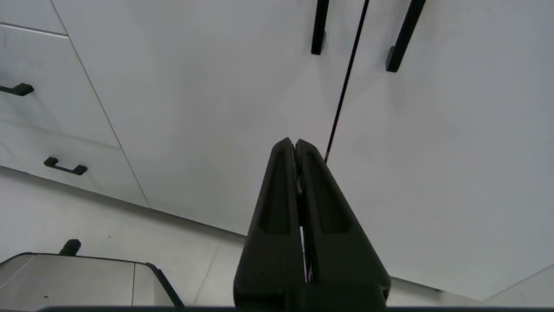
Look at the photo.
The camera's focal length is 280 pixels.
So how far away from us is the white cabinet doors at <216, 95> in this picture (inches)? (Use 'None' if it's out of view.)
15.7
